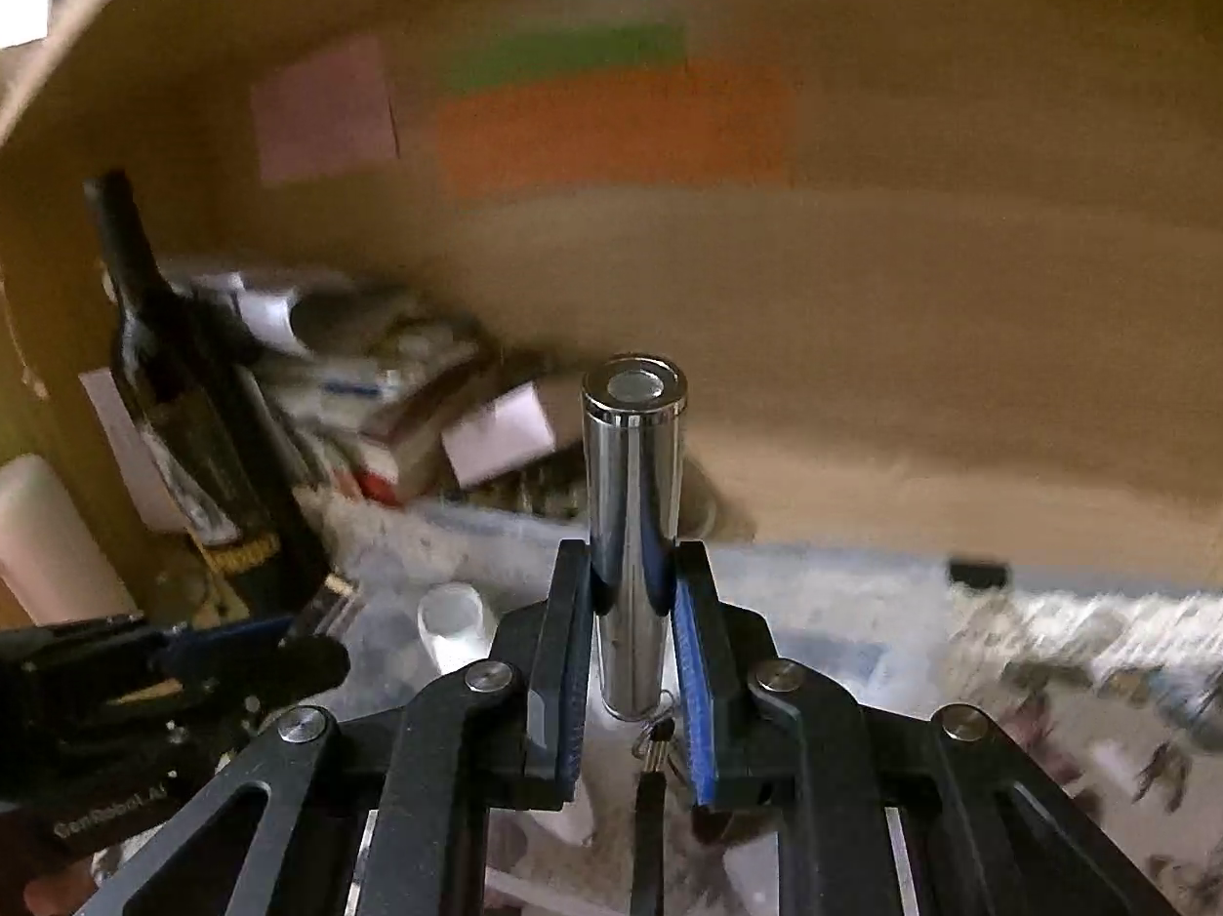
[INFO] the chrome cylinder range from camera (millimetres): 100
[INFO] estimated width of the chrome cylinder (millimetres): 15
